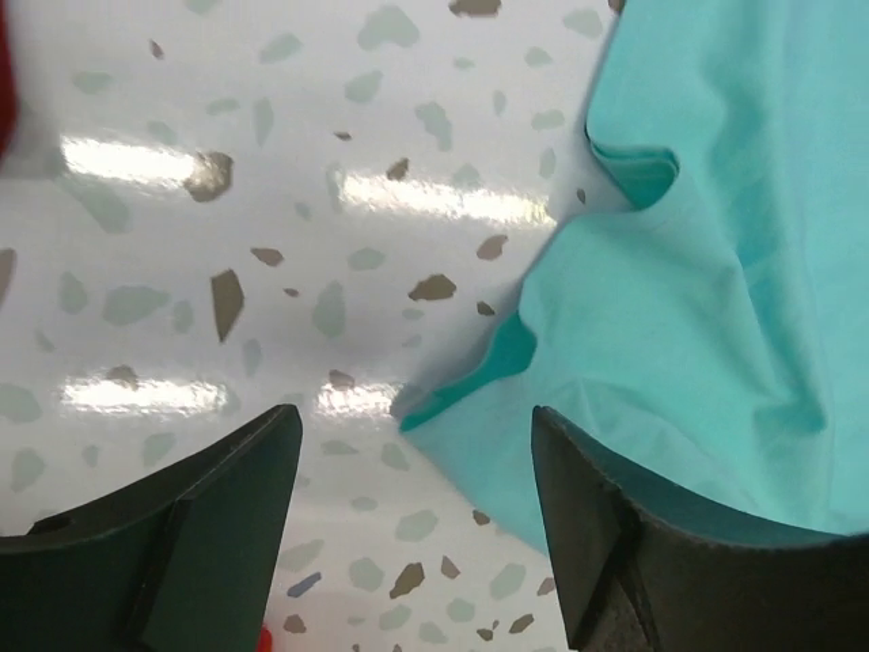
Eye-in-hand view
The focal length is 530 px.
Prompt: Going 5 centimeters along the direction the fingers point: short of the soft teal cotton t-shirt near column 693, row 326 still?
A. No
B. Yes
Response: B

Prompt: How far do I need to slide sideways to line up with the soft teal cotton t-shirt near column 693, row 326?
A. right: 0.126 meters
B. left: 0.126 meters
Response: A

